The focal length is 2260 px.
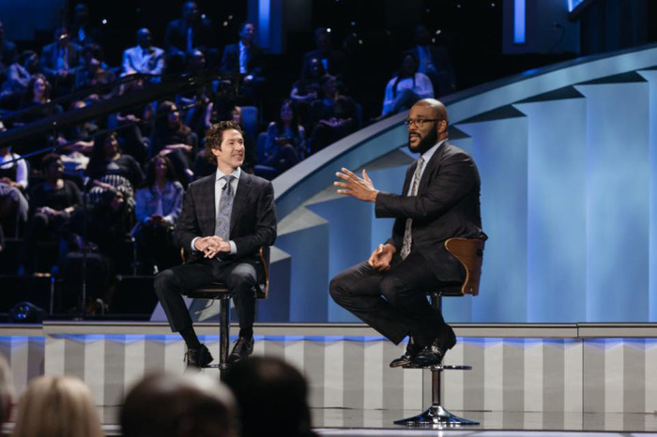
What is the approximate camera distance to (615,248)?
13.2 meters

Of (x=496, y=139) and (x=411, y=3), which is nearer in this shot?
(x=496, y=139)

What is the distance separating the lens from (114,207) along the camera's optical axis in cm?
1616

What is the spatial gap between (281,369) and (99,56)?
19649 millimetres

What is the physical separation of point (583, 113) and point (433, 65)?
7.56 meters

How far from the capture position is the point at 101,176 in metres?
17.5

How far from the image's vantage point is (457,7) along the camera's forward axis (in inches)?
997

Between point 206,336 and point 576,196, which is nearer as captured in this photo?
point 206,336

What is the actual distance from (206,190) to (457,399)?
1840 millimetres

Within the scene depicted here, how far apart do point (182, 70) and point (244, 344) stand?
13.4 metres

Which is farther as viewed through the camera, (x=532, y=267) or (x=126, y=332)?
(x=532, y=267)

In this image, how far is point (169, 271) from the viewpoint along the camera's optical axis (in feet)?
31.6

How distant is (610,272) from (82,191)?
17.7ft

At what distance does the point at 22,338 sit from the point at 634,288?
3.72 m

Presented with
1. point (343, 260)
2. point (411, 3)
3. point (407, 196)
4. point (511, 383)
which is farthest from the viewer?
point (411, 3)

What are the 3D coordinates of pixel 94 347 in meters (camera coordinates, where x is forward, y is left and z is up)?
(11.45, 1.19, -0.65)

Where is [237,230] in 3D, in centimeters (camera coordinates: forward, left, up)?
(993, 40, -5)

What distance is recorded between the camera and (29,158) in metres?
19.3

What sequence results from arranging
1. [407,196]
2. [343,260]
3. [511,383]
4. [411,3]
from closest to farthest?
[407,196]
[511,383]
[343,260]
[411,3]

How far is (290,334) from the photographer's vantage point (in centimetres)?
1099

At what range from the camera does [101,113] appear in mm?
10625

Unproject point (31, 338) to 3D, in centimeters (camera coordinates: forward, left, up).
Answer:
(1166, 153, -62)

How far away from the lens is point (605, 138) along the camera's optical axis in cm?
1327
